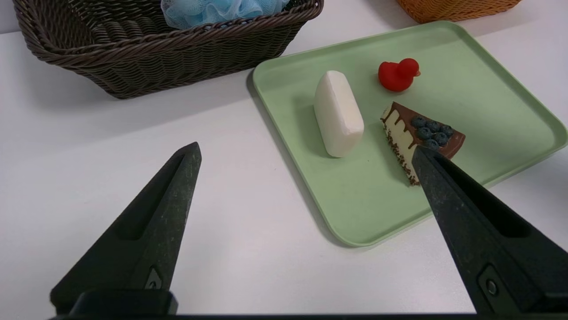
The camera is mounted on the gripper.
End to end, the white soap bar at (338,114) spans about nine centimetres.
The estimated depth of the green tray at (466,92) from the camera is forty-two centimetres.
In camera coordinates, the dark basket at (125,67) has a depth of twenty-nine centimetres.
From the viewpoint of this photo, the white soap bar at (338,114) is thirty centimetres away.
